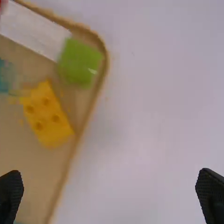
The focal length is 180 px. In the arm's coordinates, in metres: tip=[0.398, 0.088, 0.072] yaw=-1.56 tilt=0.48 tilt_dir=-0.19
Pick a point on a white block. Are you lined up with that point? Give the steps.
White block: pixel (28, 28)
Spot straight below the gripper: (100, 146)
Gap right in the picture: about -0.067 m
Gap up in the picture: about 0.113 m
Picture right, in the arm's axes = (cos(yaw), sin(yaw)) = (cos(-1.56), sin(-1.56)) = (0.011, -1.000)
Picture up, in the arm's axes = (-sin(yaw), cos(yaw)) = (1.000, 0.011)
Move = gap right * picture right + gap up * picture up = -0.067 * (0.011, -1.000) + 0.113 * (1.000, 0.011) = (0.112, 0.068) m
Target = tip + move = (0.398, 0.088) + (0.112, 0.068) = (0.510, 0.156) m
Distance to move = sqrt(0.112^2 + 0.068^2) = 0.131 m
Lined up (within 0.02 m)? 0.131 >= 0.02, so no
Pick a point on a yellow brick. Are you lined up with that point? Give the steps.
Yellow brick: pixel (48, 114)
Spot straight below the gripper: (100, 146)
Gap right in the picture: about -0.049 m
Gap up in the picture: about 0.035 m
Picture right, in the arm's axes = (cos(yaw), sin(yaw)) = (cos(-1.56), sin(-1.56)) = (0.011, -1.000)
Picture up, in the arm's axes = (-sin(yaw), cos(yaw)) = (1.000, 0.011)
Move = gap right * picture right + gap up * picture up = -0.049 * (0.011, -1.000) + 0.035 * (1.000, 0.011) = (0.034, 0.049) m
Target = tip + move = (0.398, 0.088) + (0.034, 0.049) = (0.432, 0.137) m
Distance to move = sqrt(0.034^2 + 0.049^2) = 0.060 m
Lined up (within 0.02 m)? 0.060 >= 0.02, so no
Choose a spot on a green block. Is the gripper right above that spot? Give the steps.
Green block: pixel (79, 62)
Spot straight below the gripper: (100, 146)
Gap right in the picture: about -0.021 m
Gap up in the picture: about 0.079 m
Picture right, in the arm's axes = (cos(yaw), sin(yaw)) = (cos(-1.56), sin(-1.56)) = (0.011, -1.000)
Picture up, in the arm's axes = (-sin(yaw), cos(yaw)) = (1.000, 0.011)
Move = gap right * picture right + gap up * picture up = -0.021 * (0.011, -1.000) + 0.079 * (1.000, 0.011) = (0.079, 0.022) m
Target = tip + move = (0.398, 0.088) + (0.079, 0.022) = (0.477, 0.110) m
Distance to move = sqrt(0.079^2 + 0.022^2) = 0.082 m
Lined up (within 0.02 m)? 0.082 >= 0.02, so no
